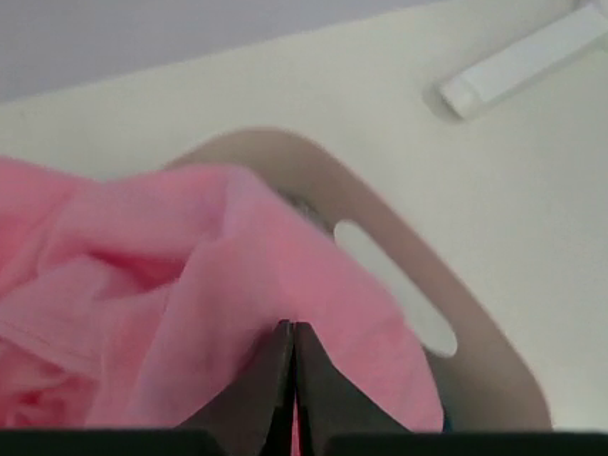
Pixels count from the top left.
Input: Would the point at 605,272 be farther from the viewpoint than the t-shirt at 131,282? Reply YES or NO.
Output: YES.
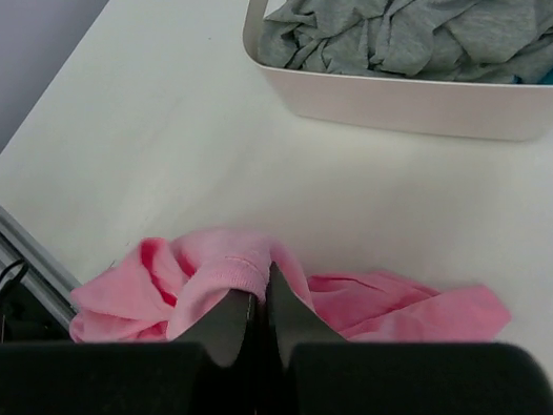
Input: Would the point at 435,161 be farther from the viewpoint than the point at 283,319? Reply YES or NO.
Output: YES.
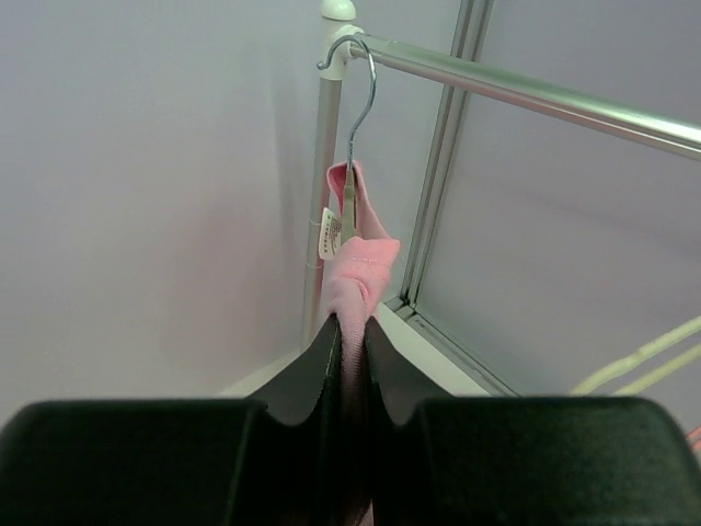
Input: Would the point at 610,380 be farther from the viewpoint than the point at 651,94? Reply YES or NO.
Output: YES.
